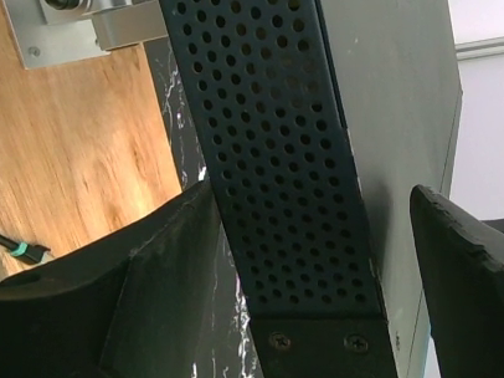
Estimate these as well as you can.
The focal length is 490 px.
Question: You're trying to reach the metal bracket at pixel column 70, row 9. Move left or right?
[a] left
[b] right
Answer: [a]

Question: Tell me how much farther the gripper must advance to line up with the metal bracket at pixel column 70, row 9.
[a] 115 millimetres
[b] 237 millimetres
[c] 486 millimetres
Answer: [b]

